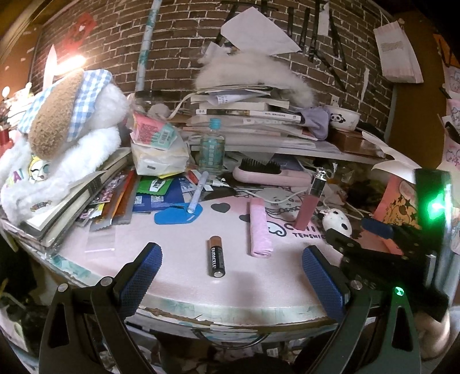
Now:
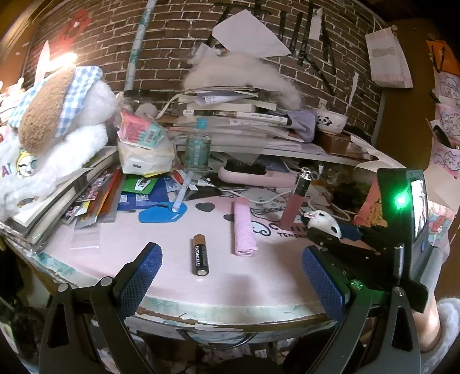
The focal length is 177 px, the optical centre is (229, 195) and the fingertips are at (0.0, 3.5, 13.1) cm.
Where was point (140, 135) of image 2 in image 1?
[153, 137]
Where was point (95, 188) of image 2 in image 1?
[109, 190]
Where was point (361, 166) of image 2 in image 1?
[379, 167]
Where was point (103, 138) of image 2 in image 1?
[116, 141]
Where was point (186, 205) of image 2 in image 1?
[202, 206]
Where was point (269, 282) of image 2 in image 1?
[283, 284]
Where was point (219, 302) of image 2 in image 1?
[234, 303]
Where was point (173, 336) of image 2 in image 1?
[187, 335]
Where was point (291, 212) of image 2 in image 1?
[307, 212]
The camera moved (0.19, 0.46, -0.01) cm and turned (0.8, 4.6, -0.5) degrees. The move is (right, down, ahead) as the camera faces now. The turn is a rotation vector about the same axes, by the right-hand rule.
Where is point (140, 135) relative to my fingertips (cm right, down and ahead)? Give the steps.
Match in image 1: (153, 137)
Lens distortion: too large to triangulate
Estimated depth: about 28.1 cm
Right of the camera: about -16.4 cm
Down from the camera: about -11.0 cm
Offset = (right, down, depth) - fingertips = (-16.4, -11.0, 28.1) - (0.0, 3.5, 13.1) = (-16.4, -14.5, 15.0) cm
Would the fingertips close on that exact spot? no
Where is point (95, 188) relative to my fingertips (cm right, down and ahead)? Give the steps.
Match in image 1: (109, 190)
Lens distortion: too large to triangulate
Estimated depth: about 21.9 cm
Right of the camera: about -21.1 cm
Down from the camera: about -1.2 cm
Offset = (right, down, depth) - fingertips = (-21.1, -1.2, 21.9) - (0.0, 3.5, 13.1) = (-21.1, -4.7, 8.8) cm
Would the fingertips close on that exact spot? no
